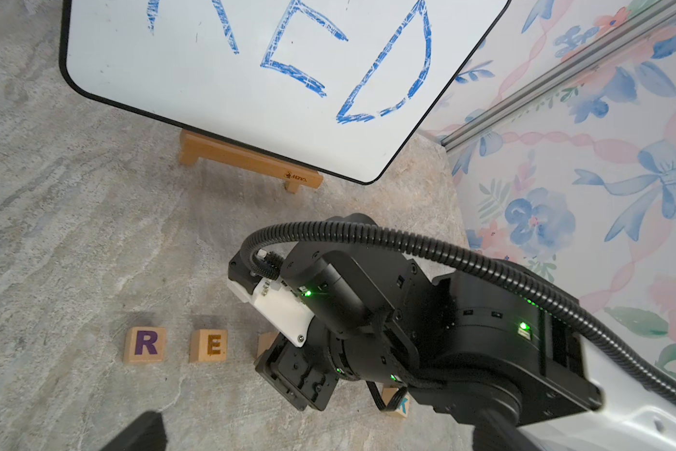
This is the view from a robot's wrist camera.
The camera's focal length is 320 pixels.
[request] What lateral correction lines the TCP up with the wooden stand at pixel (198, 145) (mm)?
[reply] left: 139 millimeters
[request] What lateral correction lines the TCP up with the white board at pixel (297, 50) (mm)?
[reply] left: 25 millimeters
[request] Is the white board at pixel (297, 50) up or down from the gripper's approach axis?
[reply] up
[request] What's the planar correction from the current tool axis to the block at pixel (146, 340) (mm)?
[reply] left: 161 millimeters, down: 125 millimeters
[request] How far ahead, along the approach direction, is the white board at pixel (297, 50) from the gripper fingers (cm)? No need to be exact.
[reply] 33 centimeters
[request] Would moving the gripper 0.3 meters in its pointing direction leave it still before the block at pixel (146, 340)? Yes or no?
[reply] no
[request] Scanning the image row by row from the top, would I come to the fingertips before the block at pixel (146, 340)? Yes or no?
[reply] no
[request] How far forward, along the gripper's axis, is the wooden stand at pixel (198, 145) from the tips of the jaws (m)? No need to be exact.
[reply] 0.31 meters
